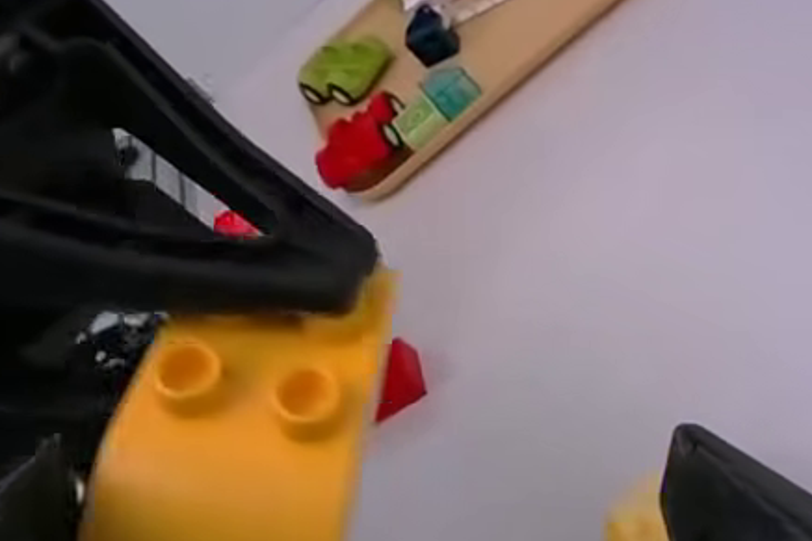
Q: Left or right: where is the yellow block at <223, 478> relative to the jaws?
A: Left
